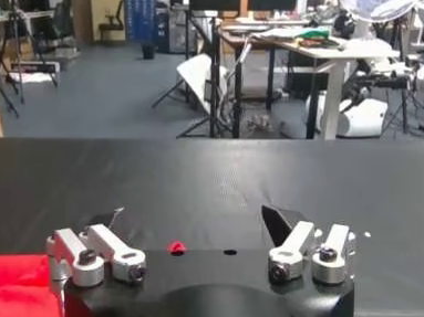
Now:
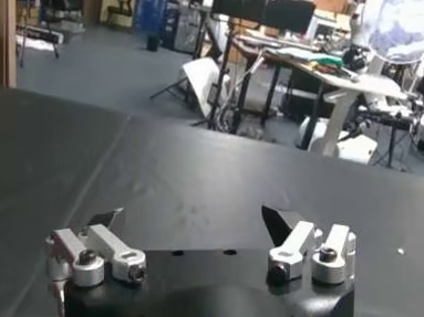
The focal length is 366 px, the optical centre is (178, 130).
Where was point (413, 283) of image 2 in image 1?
[377, 270]
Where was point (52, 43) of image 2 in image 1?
[48, 73]
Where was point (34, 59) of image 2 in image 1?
[34, 93]
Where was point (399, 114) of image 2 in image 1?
[393, 73]
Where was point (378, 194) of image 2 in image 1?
[350, 173]
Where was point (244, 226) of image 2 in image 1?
[192, 242]
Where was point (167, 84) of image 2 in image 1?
[167, 89]
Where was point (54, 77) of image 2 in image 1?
[56, 106]
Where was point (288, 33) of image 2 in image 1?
[277, 13]
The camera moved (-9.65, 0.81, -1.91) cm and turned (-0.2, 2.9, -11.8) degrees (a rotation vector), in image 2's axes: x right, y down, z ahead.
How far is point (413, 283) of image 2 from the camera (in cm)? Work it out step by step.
In image 1: (377, 270)
Lens distortion: small
Corrected for the turn = (377, 270) rotated by (0.2, -2.9, 11.8) degrees = (322, 300)
Disparity in x = 322 - 413 = -91 px
Pixels from centre = 322 - 178 = 144 px
Depth = (focal length * move right - pixels from centre * move ahead) / disparity = (366 * (-9.65) - 144 * (-1.91)) / (-91) = (-3531.9 - (-275.04)) / (-91) = -3256.86 / (-91) = 35.8 cm
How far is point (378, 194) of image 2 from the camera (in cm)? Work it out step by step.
In image 1: (350, 173)
Lens distortion: small
Corrected for the turn = (350, 173) rotated by (0.2, -2.9, 11.8) degrees = (316, 202)
Disparity in x = 316 - 378 = -62 px
Pixels from centre = 316 - 178 = 138 px
Depth = (focal length * move right - pixels from centre * move ahead) / disparity = (366 * (-9.65) - 138 * (-1.91)) / (-62) = (-3531.9 - (-263.58)) / (-62) = -3268.32 / (-62) = 52.7 cm
